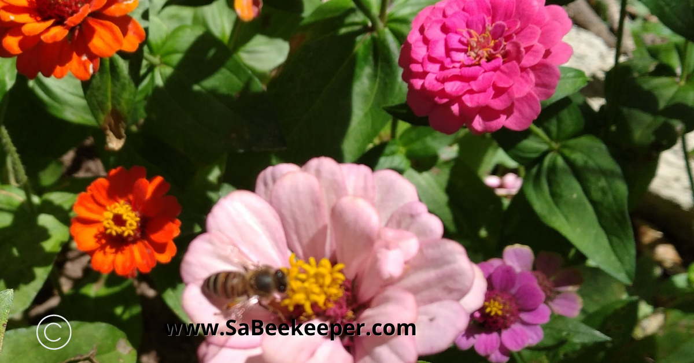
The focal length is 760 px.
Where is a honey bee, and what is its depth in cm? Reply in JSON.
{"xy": [246, 288], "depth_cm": 14.4}
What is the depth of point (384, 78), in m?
0.196
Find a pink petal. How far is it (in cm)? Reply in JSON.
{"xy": [302, 214], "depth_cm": 14.5}
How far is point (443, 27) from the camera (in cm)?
16.0
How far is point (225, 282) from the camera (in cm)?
14.2
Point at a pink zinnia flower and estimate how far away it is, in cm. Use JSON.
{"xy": [549, 277], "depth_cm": 19.6}
